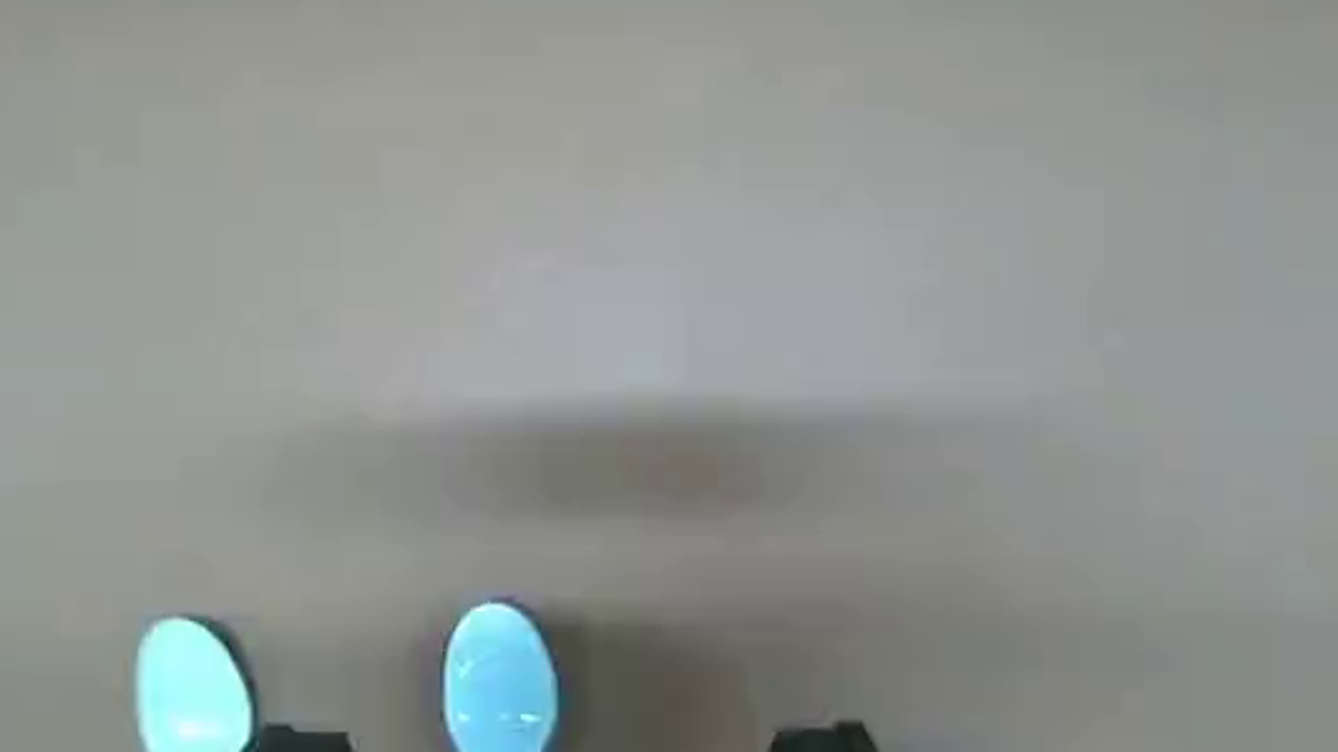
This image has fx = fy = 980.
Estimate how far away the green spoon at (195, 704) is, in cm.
29.5
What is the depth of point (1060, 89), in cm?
27.5
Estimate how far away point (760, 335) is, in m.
0.28
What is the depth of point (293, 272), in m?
0.28
